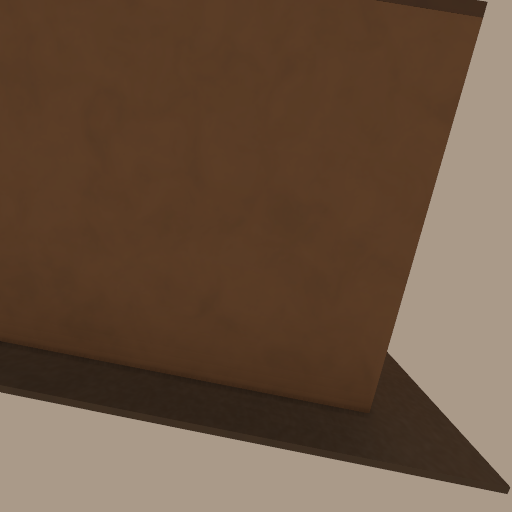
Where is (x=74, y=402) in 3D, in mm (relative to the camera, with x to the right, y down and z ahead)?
(-1096, 885, 1441)

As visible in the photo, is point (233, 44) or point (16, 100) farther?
point (16, 100)

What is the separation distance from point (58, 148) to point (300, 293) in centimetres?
189.1

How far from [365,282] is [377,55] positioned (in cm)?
138.5

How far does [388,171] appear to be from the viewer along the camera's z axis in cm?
150.8

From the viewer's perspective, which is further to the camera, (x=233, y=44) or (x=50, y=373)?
(x=50, y=373)

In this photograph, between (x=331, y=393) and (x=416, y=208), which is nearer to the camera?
(x=416, y=208)

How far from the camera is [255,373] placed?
5.775 feet

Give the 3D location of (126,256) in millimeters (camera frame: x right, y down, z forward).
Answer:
(-908, 4, 1673)

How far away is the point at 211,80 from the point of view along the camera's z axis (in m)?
1.48

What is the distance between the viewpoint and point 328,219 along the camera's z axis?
1.57m

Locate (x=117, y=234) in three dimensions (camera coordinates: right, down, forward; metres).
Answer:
(-0.959, -0.149, 1.652)

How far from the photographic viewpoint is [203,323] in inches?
67.75

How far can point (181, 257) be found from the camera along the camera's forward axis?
1.66 metres

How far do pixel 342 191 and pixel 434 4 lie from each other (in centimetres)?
113.4

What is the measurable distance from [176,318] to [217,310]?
308 mm

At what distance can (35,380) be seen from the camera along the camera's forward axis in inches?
60.06

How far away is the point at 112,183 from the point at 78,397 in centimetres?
136.5

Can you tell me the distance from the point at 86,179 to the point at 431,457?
285.6cm

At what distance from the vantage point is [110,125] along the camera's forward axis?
1546mm

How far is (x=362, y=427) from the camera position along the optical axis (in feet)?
5.33
